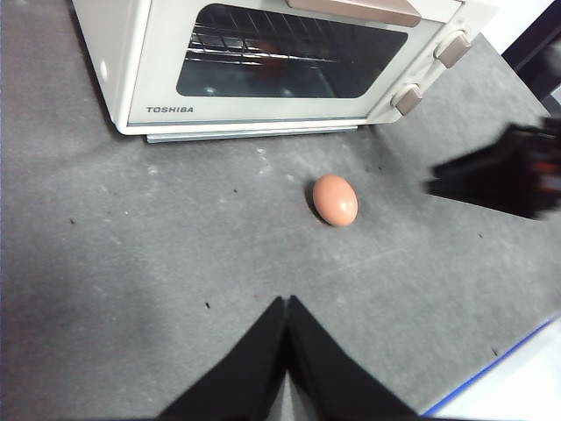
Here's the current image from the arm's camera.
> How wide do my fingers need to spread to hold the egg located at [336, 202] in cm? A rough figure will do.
5
